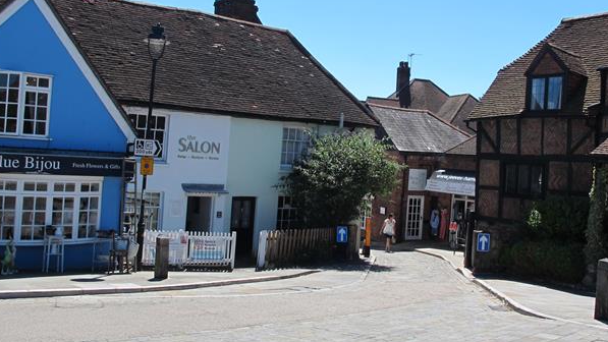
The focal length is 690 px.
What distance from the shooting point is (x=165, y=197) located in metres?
21.1

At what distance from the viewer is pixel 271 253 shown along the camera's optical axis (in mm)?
20079

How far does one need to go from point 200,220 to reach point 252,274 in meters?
5.01

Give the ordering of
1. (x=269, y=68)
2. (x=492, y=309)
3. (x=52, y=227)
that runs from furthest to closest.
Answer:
(x=269, y=68) > (x=52, y=227) > (x=492, y=309)

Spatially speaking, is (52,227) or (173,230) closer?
(52,227)

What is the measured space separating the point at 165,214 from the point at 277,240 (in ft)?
11.7

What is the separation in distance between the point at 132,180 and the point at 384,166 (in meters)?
8.08

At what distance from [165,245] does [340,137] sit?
9.48 meters

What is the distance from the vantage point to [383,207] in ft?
109

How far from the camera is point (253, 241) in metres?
23.7

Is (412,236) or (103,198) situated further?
(412,236)

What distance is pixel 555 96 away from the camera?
69.3 feet

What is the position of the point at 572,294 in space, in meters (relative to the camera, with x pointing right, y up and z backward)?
(6.80, -3.13, -17.17)

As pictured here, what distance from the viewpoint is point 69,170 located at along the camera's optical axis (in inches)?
674

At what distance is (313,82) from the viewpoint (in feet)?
88.1

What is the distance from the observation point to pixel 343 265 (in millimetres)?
22521

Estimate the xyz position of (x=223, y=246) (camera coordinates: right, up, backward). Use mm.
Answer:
(-2220, -2099, -19330)

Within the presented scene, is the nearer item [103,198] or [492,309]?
[492,309]

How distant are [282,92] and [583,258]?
11829 millimetres

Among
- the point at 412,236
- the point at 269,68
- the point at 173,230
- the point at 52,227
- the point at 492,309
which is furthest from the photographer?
the point at 412,236

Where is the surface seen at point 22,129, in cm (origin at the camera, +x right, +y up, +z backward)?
(-671, 99, -1689)

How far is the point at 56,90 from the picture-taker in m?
17.3

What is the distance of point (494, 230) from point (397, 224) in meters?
11.6
